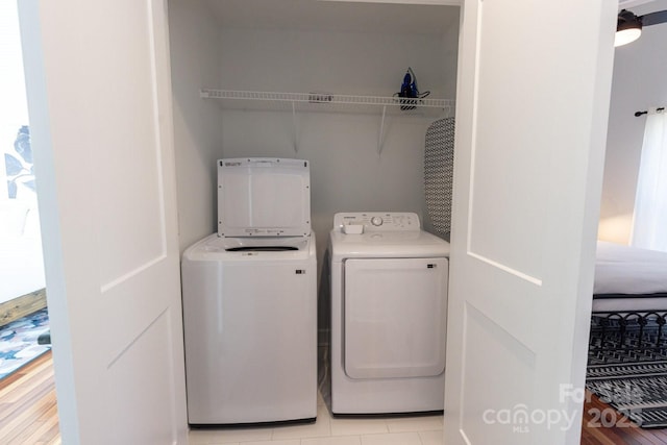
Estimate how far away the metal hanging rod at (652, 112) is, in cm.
361.6
